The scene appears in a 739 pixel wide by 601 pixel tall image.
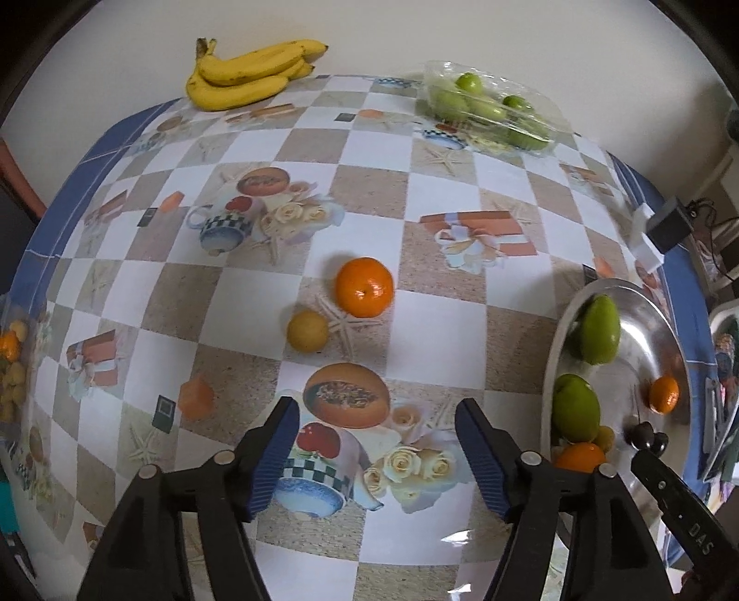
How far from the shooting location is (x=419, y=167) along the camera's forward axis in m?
0.237

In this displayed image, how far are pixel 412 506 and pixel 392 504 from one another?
12 millimetres

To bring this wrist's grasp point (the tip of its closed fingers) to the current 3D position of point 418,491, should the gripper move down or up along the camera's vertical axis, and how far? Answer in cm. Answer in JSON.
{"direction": "down", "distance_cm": 6.6}

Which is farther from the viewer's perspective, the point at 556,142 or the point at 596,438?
the point at 556,142

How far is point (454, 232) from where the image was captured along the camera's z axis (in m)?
0.213

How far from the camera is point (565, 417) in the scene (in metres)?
0.145

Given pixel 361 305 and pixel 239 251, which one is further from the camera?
pixel 239 251

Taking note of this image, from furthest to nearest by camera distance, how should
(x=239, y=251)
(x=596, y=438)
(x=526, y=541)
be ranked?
(x=239, y=251), (x=596, y=438), (x=526, y=541)

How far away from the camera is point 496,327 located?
190 mm

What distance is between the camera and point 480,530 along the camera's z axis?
5.58 inches

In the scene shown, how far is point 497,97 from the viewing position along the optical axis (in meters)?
0.279

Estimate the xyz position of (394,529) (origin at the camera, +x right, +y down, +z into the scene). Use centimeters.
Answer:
(1.2, 12.5, 14.2)

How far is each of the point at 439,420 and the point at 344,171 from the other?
0.220 m

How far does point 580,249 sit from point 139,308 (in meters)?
0.410

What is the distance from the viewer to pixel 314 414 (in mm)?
164

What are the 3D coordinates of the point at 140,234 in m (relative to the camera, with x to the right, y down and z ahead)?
(-0.237, -0.092, 0.203)

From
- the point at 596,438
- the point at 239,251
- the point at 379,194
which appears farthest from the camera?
the point at 379,194

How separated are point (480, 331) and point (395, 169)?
16.5cm

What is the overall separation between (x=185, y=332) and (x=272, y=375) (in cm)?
7.9

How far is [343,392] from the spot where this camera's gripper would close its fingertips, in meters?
0.044

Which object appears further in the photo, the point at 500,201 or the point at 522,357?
the point at 500,201

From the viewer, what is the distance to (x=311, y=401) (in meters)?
0.167

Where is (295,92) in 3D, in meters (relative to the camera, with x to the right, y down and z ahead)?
(-0.113, -0.335, 0.294)

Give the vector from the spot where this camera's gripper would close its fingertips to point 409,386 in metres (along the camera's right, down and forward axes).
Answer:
(0.022, 0.003, 0.043)

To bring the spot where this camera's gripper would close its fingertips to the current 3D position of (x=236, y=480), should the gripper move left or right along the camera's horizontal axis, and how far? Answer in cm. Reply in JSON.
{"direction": "left", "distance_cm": 3.9}

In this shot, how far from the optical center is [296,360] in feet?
0.573

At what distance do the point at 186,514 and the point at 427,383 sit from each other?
7.64 inches
